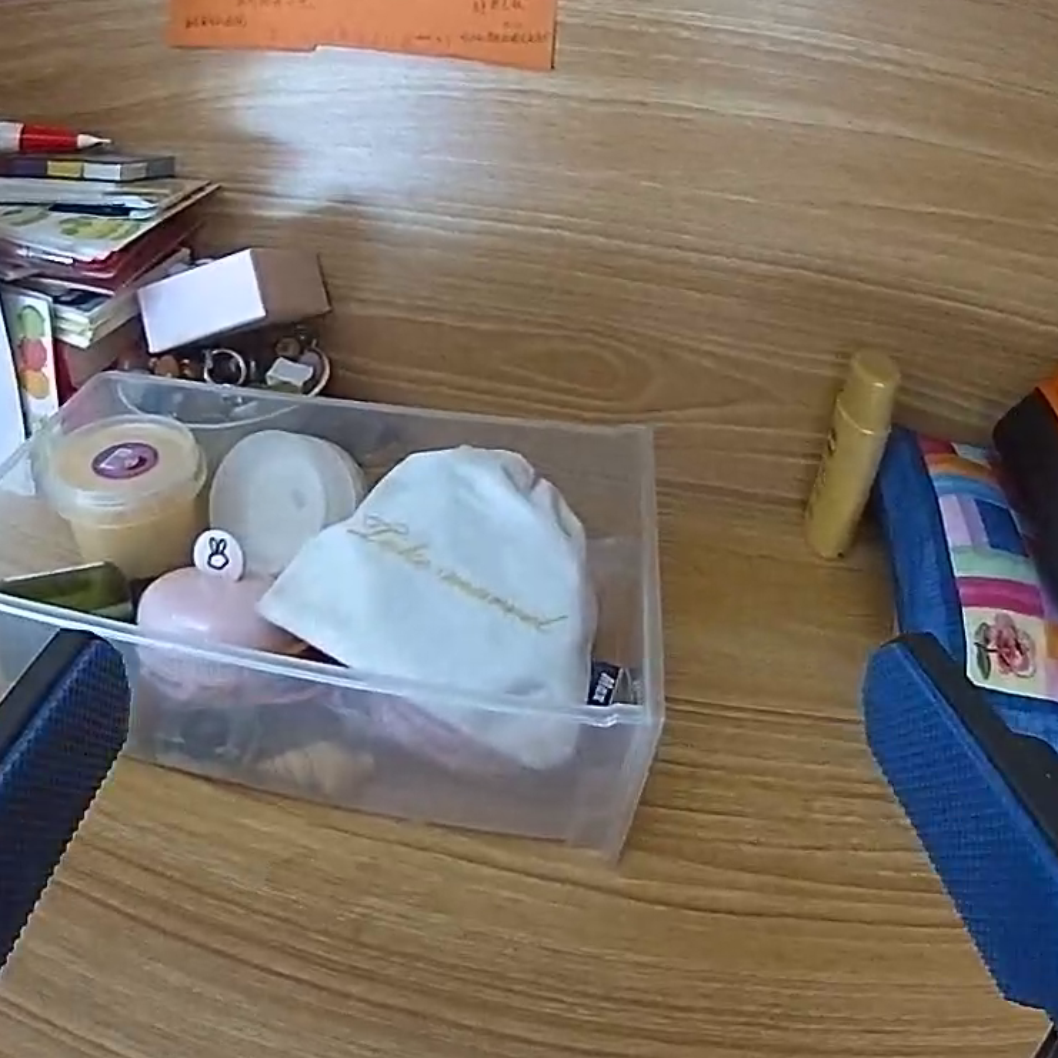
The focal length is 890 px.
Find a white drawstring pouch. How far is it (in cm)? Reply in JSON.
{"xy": [453, 584], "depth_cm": 27.4}
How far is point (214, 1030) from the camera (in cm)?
19.7
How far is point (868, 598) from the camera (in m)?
0.389
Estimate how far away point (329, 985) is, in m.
0.217
